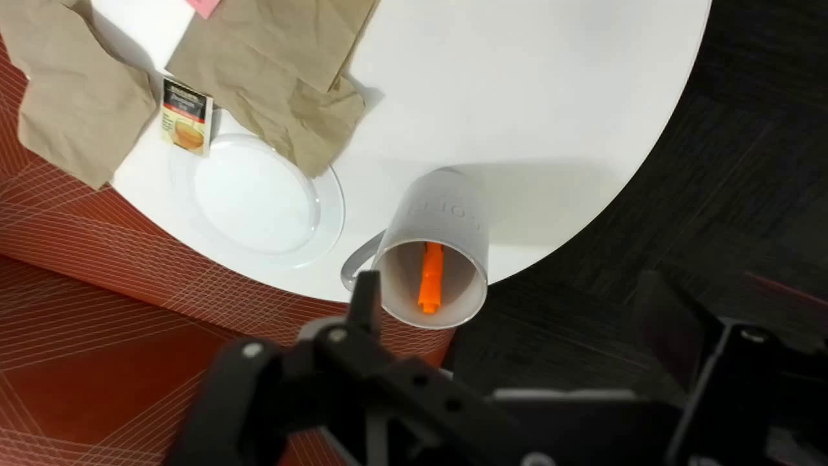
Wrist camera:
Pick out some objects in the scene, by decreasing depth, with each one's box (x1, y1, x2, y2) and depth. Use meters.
white plate: [170, 134, 344, 269]; 0.485 m
brown paper napkin: [0, 0, 157, 189]; 0.460 m
condiment packet: [162, 77, 213, 156]; 0.438 m
brown paper napkin: [167, 0, 373, 177]; 0.403 m
orange marker: [418, 242, 444, 314]; 0.383 m
white mug: [341, 168, 489, 329]; 0.374 m

